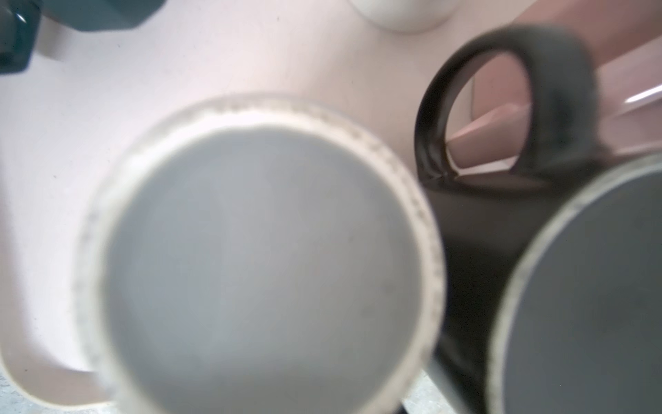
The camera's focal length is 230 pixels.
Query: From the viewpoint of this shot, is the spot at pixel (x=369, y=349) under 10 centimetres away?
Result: Yep.
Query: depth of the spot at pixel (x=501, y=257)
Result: Around 5.1 centimetres.
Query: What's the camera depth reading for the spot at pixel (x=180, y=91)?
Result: Around 12.8 centimetres.
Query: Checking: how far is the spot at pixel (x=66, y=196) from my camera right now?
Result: Around 12.7 centimetres.
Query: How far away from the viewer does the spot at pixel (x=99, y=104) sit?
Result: Around 12.5 centimetres.
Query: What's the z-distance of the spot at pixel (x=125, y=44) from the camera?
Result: Around 12.4 centimetres.
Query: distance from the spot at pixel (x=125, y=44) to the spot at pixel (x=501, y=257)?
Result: Around 18.7 centimetres.
